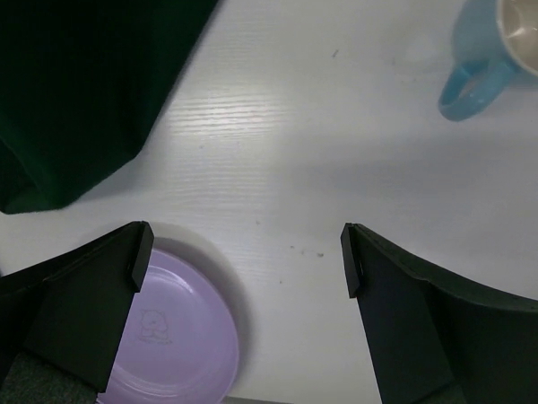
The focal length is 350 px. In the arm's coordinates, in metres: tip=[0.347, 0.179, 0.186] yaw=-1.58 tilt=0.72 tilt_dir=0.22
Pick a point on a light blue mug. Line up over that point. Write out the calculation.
Light blue mug: at (495, 35)
Where the gripper would land: (291, 174)
Offset right in the image ≈ 0.118 m
Offset up in the image ≈ 0.090 m
Image right, in the arm's axes = (cos(yaw), sin(yaw)) = (cos(-1.58), sin(-1.58)) = (-0.009, -1.000)
Image up, in the arm's axes = (-sin(yaw), cos(yaw)) = (1.000, -0.009)
Move = offset right * image right + offset up * image up = 0.118 * (-0.009, -1.000) + 0.090 * (1.000, -0.009) = (0.089, -0.119) m
Goal = tip + move = (0.347, 0.179) + (0.089, -0.119) = (0.436, 0.060) m
Length of the move = sqrt(0.089^2 + (-0.119)^2) = 0.149 m
Lined up before moving (within 0.02 m)? 0.149 >= 0.02, so no
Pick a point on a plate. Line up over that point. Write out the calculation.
Plate: at (177, 352)
Where the gripper would land: (291, 174)
Offset right in the image ≈ -0.117 m
Offset up in the image ≈ -0.193 m
Image right, in the arm's axes = (cos(yaw), sin(yaw)) = (cos(-1.58), sin(-1.58)) = (-0.009, -1.000)
Image up, in the arm's axes = (-sin(yaw), cos(yaw)) = (1.000, -0.009)
Move = offset right * image right + offset up * image up = -0.117 * (-0.009, -1.000) + (-0.193) * (1.000, -0.009) = (-0.192, 0.119) m
Goal = tip + move = (0.347, 0.179) + (-0.192, 0.119) = (0.155, 0.298) m
Length of the move = sqrt((-0.192)^2 + 0.119^2) = 0.226 m
Lined up before moving (within 0.02 m)? 0.226 >= 0.02, so no
